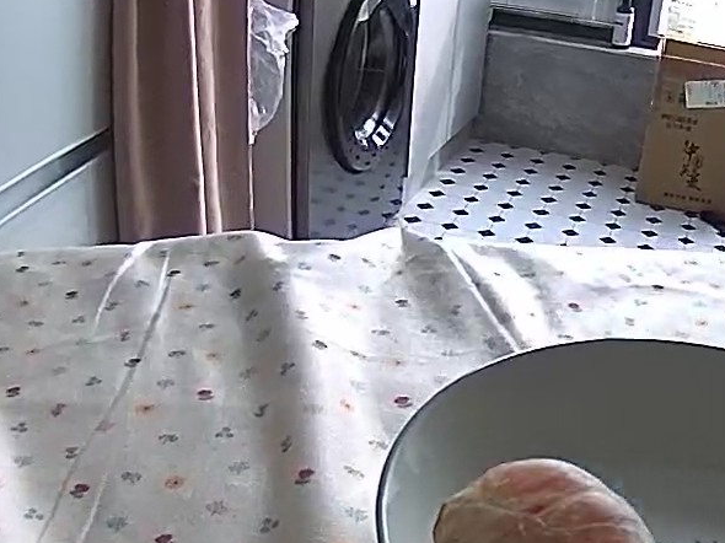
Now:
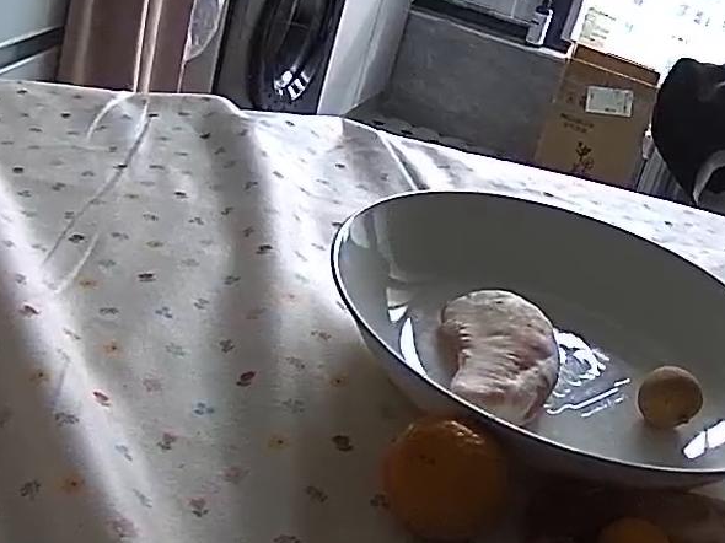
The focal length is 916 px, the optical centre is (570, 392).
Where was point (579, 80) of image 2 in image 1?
[674, 76]
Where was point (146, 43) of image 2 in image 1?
[205, 128]
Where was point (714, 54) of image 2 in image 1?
out of view
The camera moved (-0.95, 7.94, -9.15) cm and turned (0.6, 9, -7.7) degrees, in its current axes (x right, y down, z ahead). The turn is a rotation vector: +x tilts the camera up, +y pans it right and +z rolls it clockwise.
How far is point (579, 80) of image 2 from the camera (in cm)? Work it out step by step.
Same point in image 1: (674, 76)
Lens distortion: too large to triangulate
Depth ≈ 251.1 cm
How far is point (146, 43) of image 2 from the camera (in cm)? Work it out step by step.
Same point in image 1: (205, 128)
Lens distortion: too large to triangulate
Depth ≈ 116.6 cm
